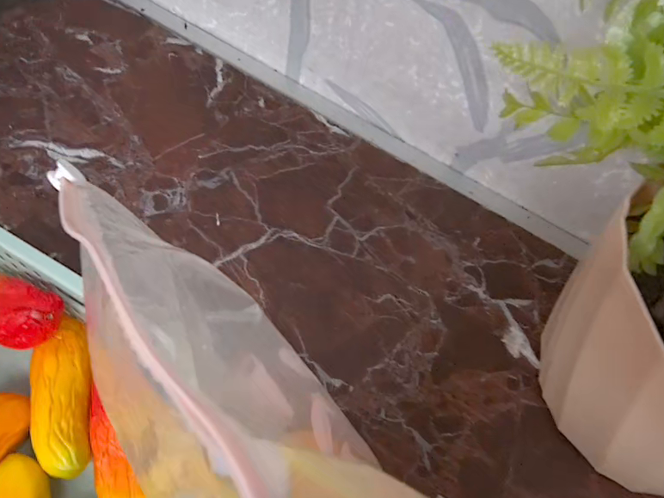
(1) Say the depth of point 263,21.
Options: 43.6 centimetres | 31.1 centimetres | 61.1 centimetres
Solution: 61.1 centimetres
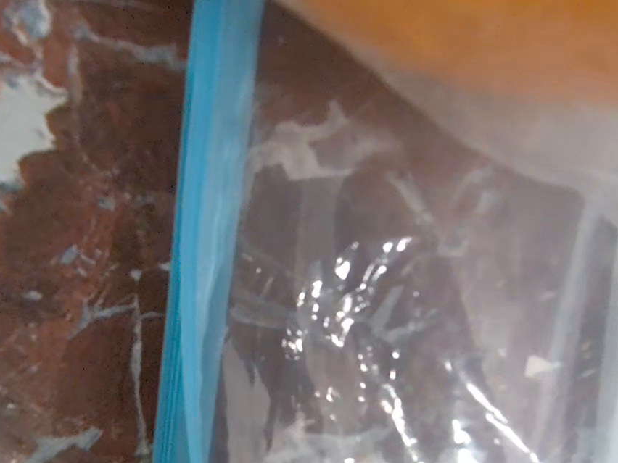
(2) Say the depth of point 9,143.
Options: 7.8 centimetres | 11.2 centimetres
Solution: 7.8 centimetres
